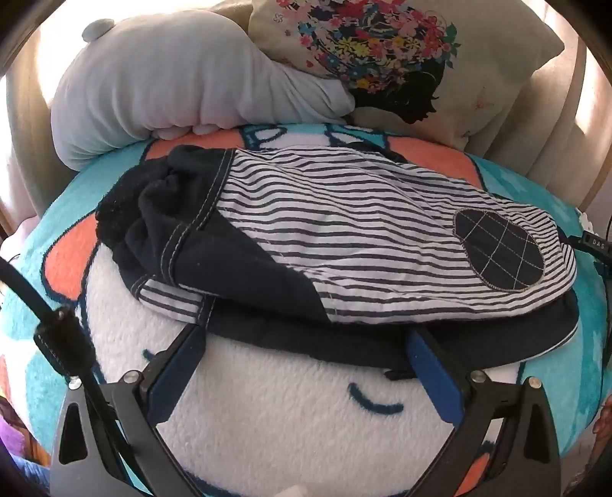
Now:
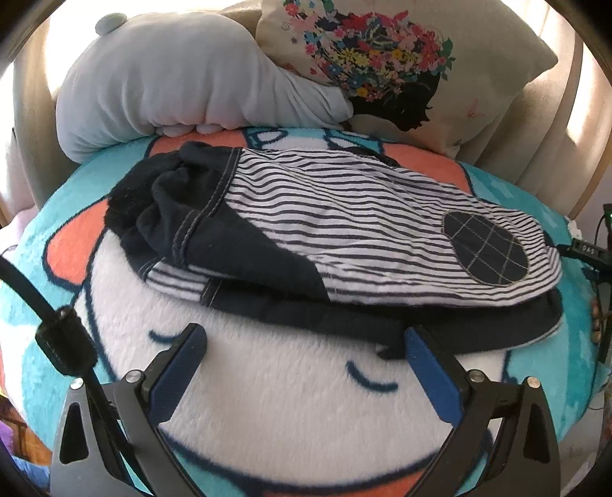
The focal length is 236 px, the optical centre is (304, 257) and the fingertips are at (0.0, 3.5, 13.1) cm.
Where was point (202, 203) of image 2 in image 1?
[192, 213]
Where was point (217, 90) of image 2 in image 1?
[210, 89]
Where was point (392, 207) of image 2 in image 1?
[399, 208]
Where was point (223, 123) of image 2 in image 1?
[219, 123]
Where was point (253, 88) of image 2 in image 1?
[247, 85]
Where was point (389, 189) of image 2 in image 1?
[395, 189]
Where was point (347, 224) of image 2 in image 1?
[350, 231]
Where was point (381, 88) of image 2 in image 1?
[383, 78]
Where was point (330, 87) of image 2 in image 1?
[329, 80]
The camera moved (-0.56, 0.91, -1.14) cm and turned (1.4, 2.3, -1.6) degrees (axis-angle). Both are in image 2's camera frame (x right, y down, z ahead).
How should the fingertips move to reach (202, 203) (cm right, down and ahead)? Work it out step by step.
Match in image 1: (192, 213)
Lens distortion: small
Without the rotation = (192, 213) rotated by (-1.4, -2.3, 1.6) degrees = (182, 215)
Parallax in x = 182 - 202 = -20 px
Pixels from centre = 182 - 304 = -122 px
Depth = (focal length × move right - pixels from centre × move ahead) / parallax = (236 × (-0.56) - (-122) × (-1.14)) / (-20) = (-132.16 - 139.08) / (-20) = -271.24 / (-20) = 13.6 cm
Right of the camera ≈ -6.5 cm
Down from the camera ≈ -3.4 cm
Offset = (right, down, depth) - fingertips = (-6.5, -3.4, 13.6) - (0.0, 3.5, 13.1) = (-6.5, -6.9, 0.5) cm
Would closing now pinch that exact spot? no
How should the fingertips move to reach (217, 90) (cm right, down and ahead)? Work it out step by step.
Match in image 1: (210, 89)
Lens distortion: large, but it has little effect on this depth
Without the rotation = (210, 89) rotated by (-1.4, -2.3, 1.6) degrees = (205, 92)
Parallax in x = 205 - 217 = -12 px
Pixels from centre = 205 - 304 = -99 px
Depth = (focal length × move right - pixels from centre × move ahead) / parallax = (236 × (-0.56) - (-99) × (-1.14)) / (-12) = (-132.16 - 112.86) / (-12) = -245.02 / (-12) = 20.4 cm
Right of the camera ≈ -9.9 cm
Down from the camera ≈ -19.0 cm
Offset = (right, down, depth) - fingertips = (-9.9, -19.0, 20.4) - (0.0, 3.5, 13.1) = (-9.9, -22.5, 7.3) cm
Would closing now pinch that exact spot? no
